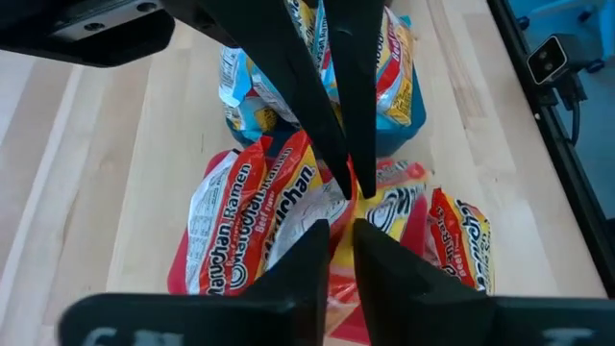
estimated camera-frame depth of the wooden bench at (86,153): 0.333 m
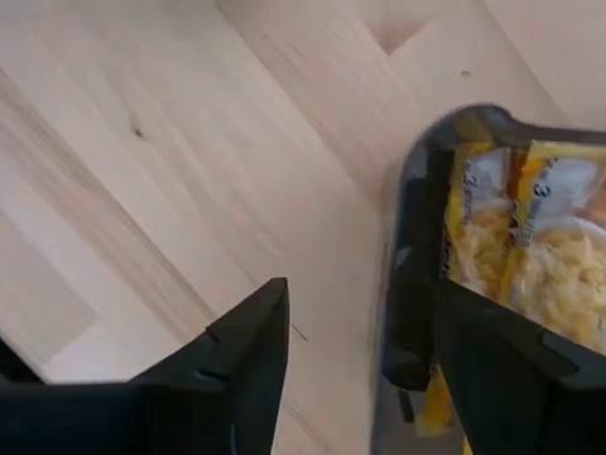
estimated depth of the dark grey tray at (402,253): 0.192 m
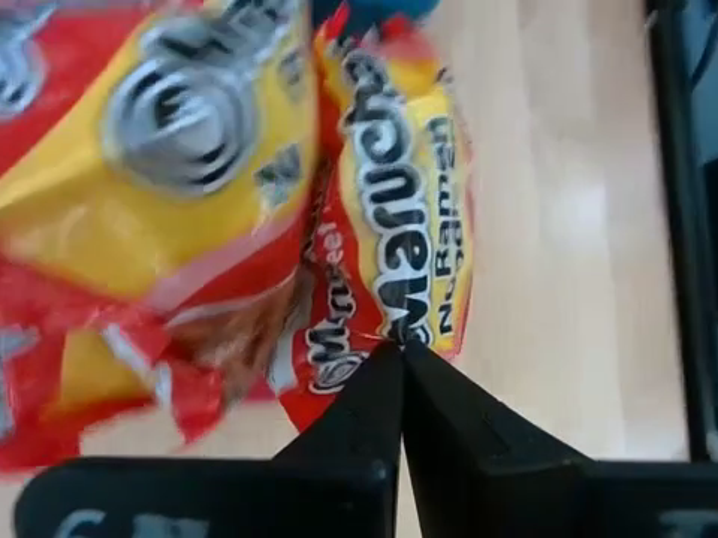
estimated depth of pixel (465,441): 0.063 m
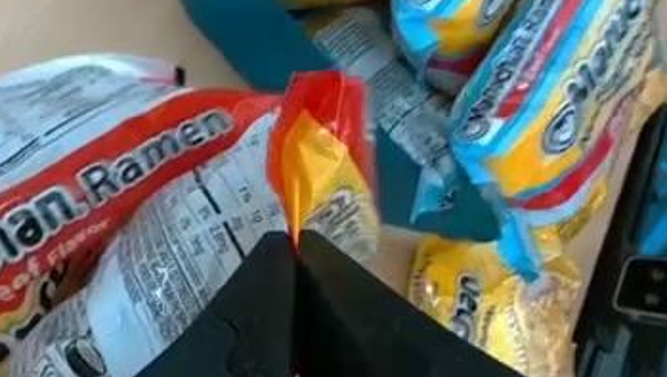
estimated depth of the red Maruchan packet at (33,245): 0.120 m
